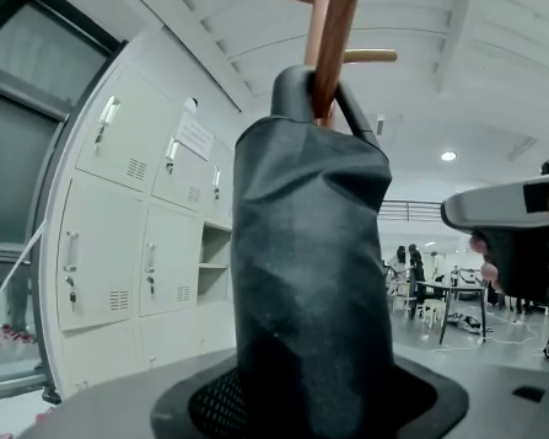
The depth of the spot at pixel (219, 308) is 0.97 meters.
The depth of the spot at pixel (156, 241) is 0.68 meters.
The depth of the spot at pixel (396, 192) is 5.16 meters.
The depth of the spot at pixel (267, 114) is 1.87 meters.
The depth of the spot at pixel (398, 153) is 5.11 meters.
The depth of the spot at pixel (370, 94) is 1.46 meters.
